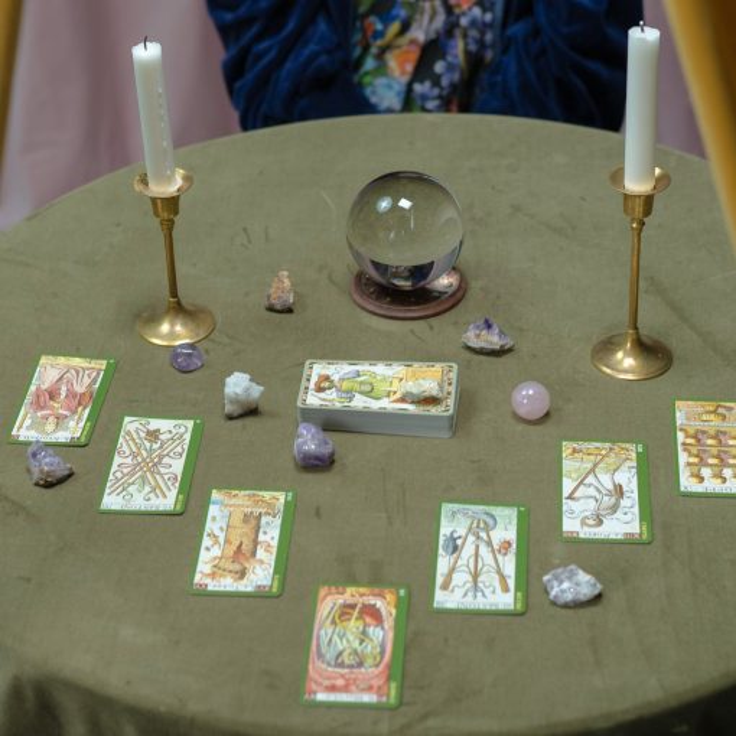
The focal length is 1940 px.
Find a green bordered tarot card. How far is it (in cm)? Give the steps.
Position in the image: (357, 647)
Edge pixels: (342, 704), (371, 586)
Size in the image = √((371 − 342)² + (704 − 586)²) = 122 px
Physical size ≈ 8.3 cm
Depth = focal length × physical size / size in the image = 1940 × 8.3 / 122 = 132.0 cm
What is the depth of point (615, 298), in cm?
164.0
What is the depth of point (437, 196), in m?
1.601
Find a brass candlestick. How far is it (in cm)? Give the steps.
Position in the image: (631, 342)
Edge pixels: (629, 380), (655, 169)
Size in the image = √((655 − 629)² + (380 − 169)²) = 213 px
Physical size ≈ 17.0 cm
Depth = focal length × physical size / size in the image = 1940 × 17.0 / 213 = 154.8 cm
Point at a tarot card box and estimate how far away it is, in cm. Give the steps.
Position in the image: (380, 397)
Edge pixels: (299, 393), (456, 400)
Size in the image = √((456 − 299)² + (400 − 393)²) = 157 px
Physical size ≈ 12.2 cm
Depth = focal length × physical size / size in the image = 1940 × 12.2 / 157 = 150.8 cm
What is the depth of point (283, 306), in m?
1.641
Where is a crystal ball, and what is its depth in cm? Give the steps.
Position in the image: (404, 230)
Edge pixels: (384, 175), (425, 285)
Size in the image = √((425 − 384)² + (285 − 175)²) = 117 px
Physical size ≈ 9.6 cm
Depth = focal length × physical size / size in the image = 1940 × 9.6 / 117 = 159.2 cm
